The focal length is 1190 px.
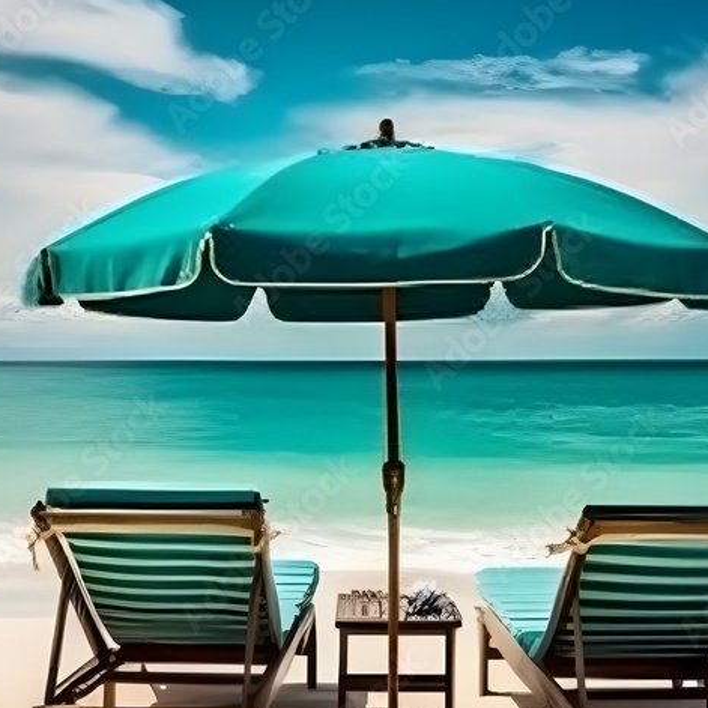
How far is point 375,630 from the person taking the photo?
4573mm

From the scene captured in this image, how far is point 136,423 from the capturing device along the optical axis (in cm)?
3893

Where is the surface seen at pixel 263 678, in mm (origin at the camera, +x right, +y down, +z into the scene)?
(-305, 1106, 4131)

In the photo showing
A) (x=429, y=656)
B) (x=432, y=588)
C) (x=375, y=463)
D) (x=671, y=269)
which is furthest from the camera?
(x=375, y=463)

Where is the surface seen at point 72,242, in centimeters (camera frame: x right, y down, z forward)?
(-89, -36, 380)

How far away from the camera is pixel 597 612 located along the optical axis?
13.1 feet

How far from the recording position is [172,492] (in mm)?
3847

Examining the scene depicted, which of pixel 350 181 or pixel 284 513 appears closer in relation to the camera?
pixel 350 181

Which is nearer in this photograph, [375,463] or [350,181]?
[350,181]

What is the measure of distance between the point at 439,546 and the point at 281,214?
31.4ft

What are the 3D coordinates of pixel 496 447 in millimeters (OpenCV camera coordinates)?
(3377, 2191, 28056)

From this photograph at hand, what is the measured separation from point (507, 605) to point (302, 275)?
213cm

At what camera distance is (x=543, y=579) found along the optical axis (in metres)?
5.38

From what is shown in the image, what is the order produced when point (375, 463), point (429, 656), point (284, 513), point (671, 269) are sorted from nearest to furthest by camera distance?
point (671, 269) → point (429, 656) → point (284, 513) → point (375, 463)

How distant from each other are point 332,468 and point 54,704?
66.5 ft

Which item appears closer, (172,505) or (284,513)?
(172,505)

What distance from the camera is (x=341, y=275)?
129 inches

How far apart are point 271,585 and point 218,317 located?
1496 mm

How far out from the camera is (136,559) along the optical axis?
13.1 feet

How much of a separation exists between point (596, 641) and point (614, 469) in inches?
813

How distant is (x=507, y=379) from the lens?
2529 inches

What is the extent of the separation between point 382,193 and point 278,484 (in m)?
17.4

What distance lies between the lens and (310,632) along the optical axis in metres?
5.25
